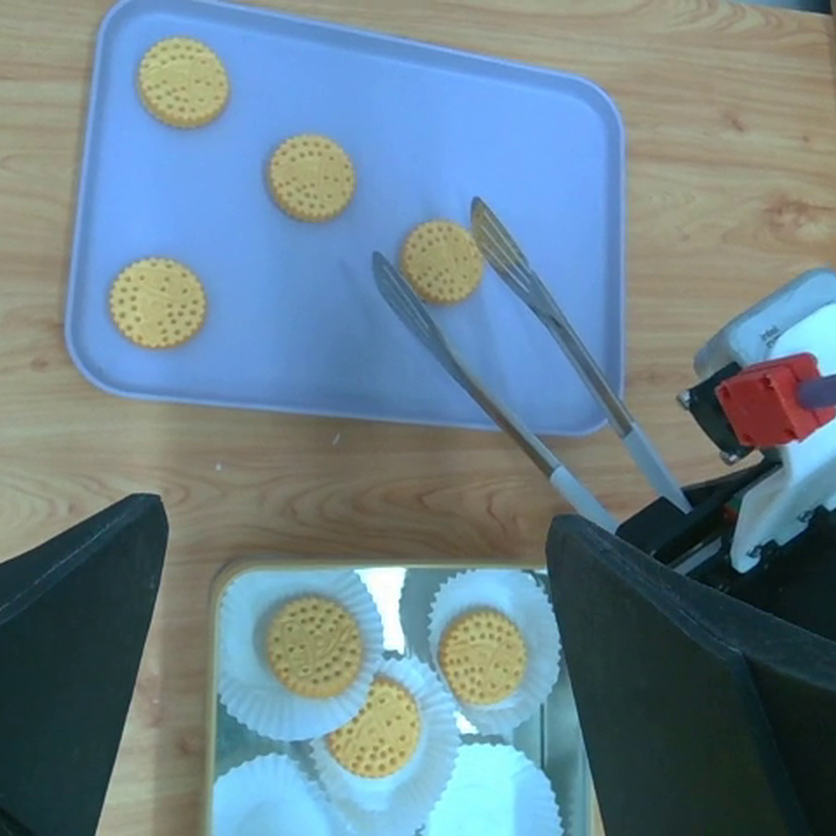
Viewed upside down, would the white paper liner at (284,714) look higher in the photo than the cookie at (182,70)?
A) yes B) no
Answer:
A) yes
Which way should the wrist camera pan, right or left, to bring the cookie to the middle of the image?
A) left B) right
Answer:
A) left
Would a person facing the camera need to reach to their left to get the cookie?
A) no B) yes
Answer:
A) no
